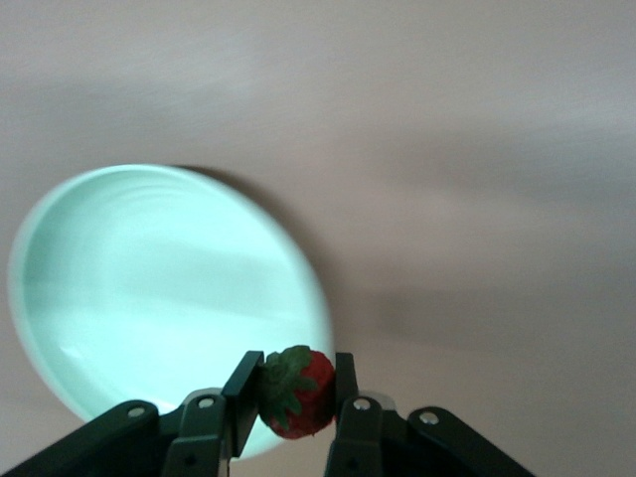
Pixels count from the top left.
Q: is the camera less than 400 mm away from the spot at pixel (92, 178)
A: Yes
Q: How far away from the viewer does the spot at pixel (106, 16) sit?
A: 209 mm
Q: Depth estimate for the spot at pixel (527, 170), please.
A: 197 mm
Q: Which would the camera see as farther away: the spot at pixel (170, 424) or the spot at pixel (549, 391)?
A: The spot at pixel (549, 391)
